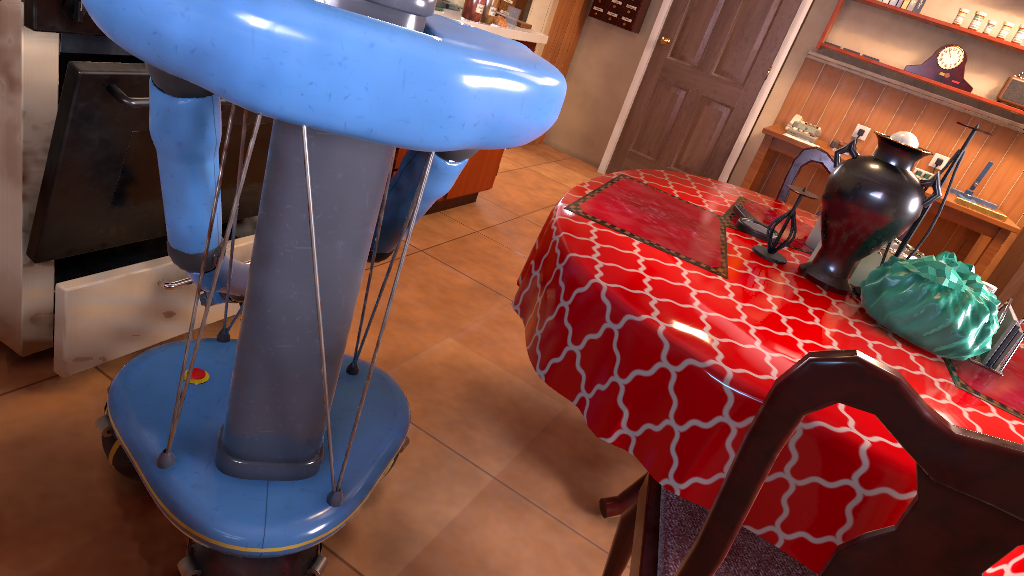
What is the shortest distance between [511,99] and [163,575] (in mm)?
1052

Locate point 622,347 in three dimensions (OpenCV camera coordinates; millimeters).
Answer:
(167, 90, 1005)

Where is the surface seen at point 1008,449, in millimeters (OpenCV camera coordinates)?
(430, 140, 576)

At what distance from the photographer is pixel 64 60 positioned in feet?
6.119

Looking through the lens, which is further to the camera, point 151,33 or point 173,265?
point 173,265

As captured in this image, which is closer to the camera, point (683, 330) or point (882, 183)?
point (683, 330)

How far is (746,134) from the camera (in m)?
4.475

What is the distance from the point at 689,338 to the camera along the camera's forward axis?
97.0cm

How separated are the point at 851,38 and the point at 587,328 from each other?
13.245 ft

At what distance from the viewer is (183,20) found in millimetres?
736

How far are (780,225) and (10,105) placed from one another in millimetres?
1795

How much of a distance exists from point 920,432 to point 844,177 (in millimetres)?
881

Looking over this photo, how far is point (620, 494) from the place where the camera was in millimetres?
1709

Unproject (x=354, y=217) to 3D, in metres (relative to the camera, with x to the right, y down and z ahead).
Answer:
(-0.223, -0.100, 0.942)

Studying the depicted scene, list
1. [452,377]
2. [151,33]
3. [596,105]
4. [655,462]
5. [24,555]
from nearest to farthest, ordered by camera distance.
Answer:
[151,33] < [655,462] < [24,555] < [452,377] < [596,105]

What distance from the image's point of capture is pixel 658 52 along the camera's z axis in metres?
4.625

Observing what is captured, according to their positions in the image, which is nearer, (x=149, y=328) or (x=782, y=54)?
(x=149, y=328)

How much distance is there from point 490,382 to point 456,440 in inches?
12.90

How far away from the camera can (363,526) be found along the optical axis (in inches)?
56.90

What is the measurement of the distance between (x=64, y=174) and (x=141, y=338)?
18.50 inches

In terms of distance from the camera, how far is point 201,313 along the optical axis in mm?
1766

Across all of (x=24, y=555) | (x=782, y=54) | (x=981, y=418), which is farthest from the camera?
(x=782, y=54)

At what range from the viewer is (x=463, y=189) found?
10.478 ft
